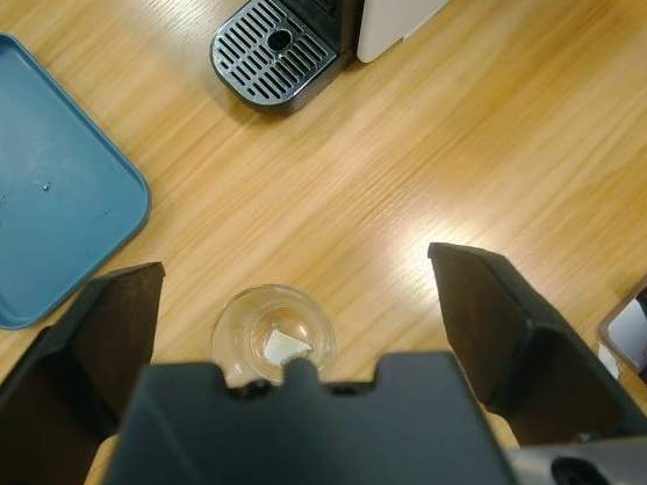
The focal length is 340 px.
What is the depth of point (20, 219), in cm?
28.5
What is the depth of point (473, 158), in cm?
27.2
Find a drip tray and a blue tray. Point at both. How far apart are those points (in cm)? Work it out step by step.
Drip tray: at (270, 56), depth ≈ 26.0 cm
Blue tray: at (29, 196), depth ≈ 28.6 cm
Gap in the image plane ≈ 22.6 cm
Depth gap = 28.6 - 26.0 = 2.6 cm
Distance = sqrt(gap in the image plane^2 + depth gap^2) = sqrt(22.6^2 + 2.6^2) = 22.7 cm
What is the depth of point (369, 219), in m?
0.272
